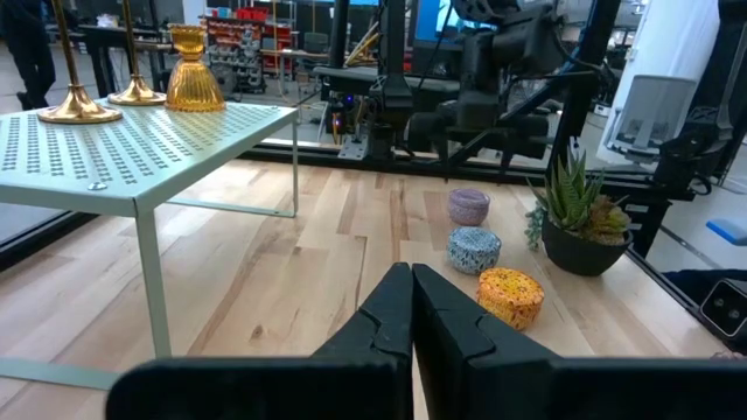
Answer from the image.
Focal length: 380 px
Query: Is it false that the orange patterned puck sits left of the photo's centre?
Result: yes
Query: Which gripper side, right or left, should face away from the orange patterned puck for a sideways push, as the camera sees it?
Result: left
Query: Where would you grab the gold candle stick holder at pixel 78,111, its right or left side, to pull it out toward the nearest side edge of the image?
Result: left
